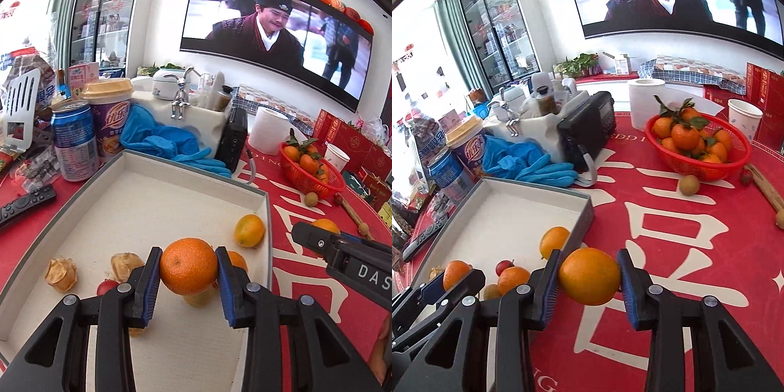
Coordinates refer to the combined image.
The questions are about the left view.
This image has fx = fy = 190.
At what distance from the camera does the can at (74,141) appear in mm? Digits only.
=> 195
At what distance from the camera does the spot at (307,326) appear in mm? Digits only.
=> 47
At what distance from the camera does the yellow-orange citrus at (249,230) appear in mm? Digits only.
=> 185
